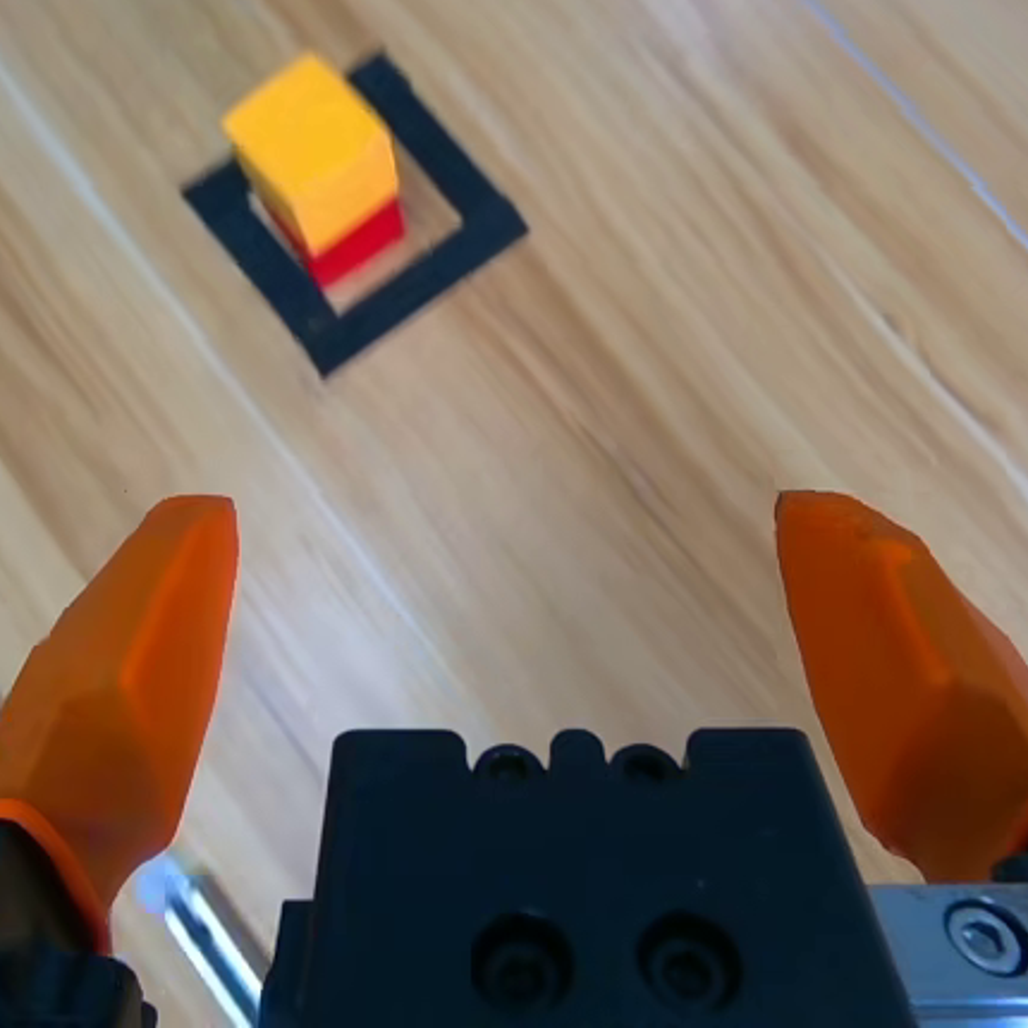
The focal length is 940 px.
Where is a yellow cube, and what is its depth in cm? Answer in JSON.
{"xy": [309, 142], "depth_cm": 29.8}
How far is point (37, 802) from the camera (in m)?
0.087
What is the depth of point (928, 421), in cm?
36.1
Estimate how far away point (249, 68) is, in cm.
38.8
